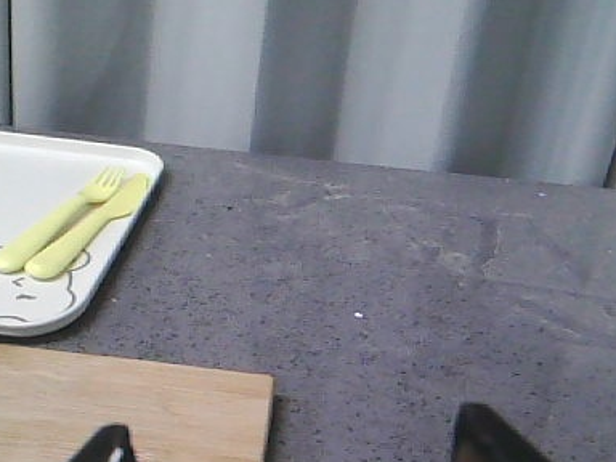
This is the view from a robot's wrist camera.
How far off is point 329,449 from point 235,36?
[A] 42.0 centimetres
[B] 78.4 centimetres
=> [A]
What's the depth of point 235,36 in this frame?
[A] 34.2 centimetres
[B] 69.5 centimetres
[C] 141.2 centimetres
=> [B]
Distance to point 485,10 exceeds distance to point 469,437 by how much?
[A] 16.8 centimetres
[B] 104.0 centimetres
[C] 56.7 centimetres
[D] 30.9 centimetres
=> [C]
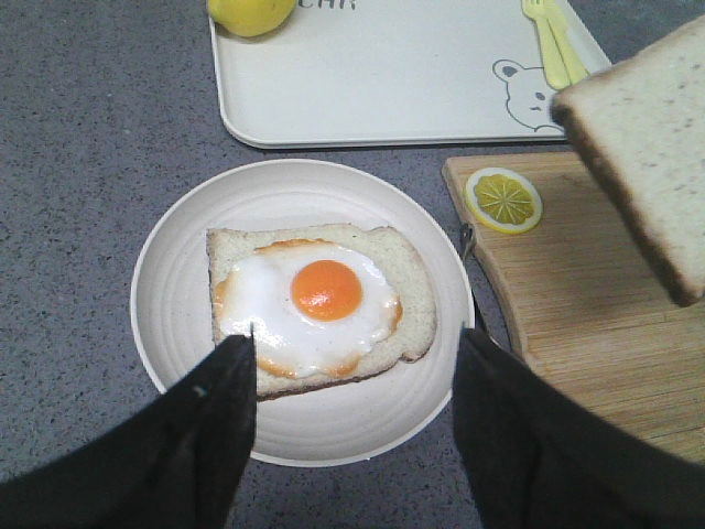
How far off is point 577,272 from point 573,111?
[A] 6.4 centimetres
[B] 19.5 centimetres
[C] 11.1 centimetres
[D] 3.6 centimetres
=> [B]
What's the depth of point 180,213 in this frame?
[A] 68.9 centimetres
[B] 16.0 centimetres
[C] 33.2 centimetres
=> [C]
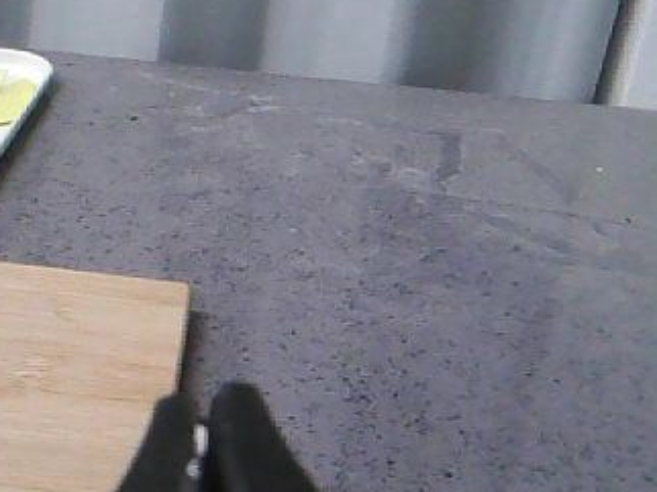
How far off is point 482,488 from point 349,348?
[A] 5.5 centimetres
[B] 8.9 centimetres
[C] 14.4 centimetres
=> [B]
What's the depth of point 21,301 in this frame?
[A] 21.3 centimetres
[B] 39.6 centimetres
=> [B]
